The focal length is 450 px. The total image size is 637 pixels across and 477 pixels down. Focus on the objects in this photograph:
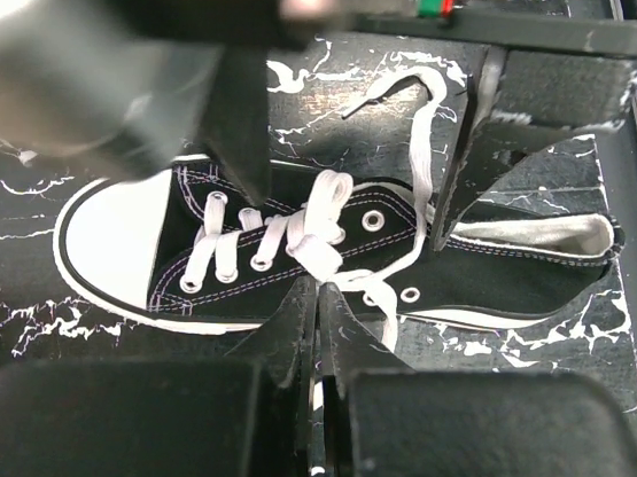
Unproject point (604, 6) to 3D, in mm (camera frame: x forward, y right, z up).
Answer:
(286, 188, 153)

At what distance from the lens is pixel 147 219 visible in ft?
0.68

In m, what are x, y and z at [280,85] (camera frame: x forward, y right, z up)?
(0.264, -0.022, 0.091)

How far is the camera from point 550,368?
0.24 m

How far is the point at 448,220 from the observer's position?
0.16 m

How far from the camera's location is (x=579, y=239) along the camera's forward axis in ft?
0.61

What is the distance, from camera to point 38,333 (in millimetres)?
238

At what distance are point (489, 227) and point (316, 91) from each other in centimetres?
13.2

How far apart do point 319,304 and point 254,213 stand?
94 mm

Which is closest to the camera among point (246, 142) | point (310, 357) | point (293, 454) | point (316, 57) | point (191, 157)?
point (293, 454)

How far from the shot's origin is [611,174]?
10.20 inches

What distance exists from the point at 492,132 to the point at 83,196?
0.615 feet

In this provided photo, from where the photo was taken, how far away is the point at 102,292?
0.676 ft

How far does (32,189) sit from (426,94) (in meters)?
0.23

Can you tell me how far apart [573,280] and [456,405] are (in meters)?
0.19

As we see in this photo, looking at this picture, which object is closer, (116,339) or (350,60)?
(116,339)

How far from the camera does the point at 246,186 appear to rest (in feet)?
0.62

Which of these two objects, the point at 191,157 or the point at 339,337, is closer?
the point at 339,337

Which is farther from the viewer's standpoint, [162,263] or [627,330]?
[627,330]

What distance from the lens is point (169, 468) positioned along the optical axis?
3.0 centimetres

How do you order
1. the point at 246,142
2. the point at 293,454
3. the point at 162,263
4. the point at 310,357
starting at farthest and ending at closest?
the point at 162,263
the point at 246,142
the point at 310,357
the point at 293,454

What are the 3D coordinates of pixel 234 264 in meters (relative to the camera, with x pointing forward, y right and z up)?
(0.195, -0.036, -0.011)

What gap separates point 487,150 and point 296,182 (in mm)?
122
